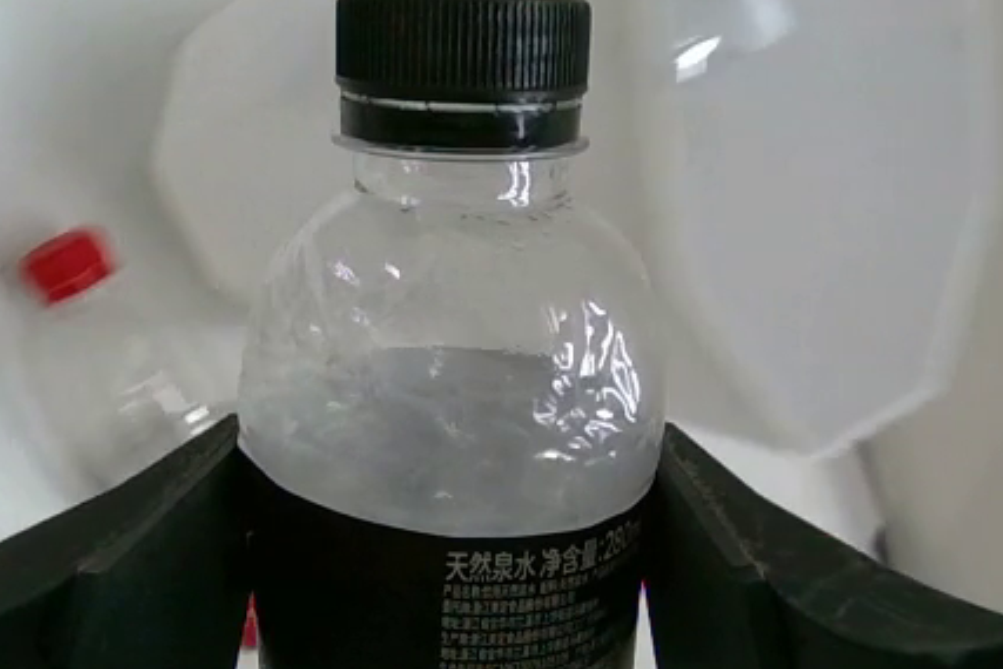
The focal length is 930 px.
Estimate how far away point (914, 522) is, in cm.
97.4
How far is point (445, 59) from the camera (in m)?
0.109
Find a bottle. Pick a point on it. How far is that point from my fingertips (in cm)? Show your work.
Where the fingertips would meet: pixel (449, 439), depth: about 14.9 cm
Bottle: pixel (449, 390), depth: about 11.2 cm
Forward = object depth - fingertip depth = 11.2 - 14.9 = -3.7 cm
Right of the fingertips: about 0.1 cm
Down from the fingertips: about -1.0 cm
Total distance = sqrt(forward^2 + right^2 + down^2) = sqrt((-3.7)^2 + 0.1^2 + (-1.0)^2) = 3.8 cm
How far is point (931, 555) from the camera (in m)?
0.994
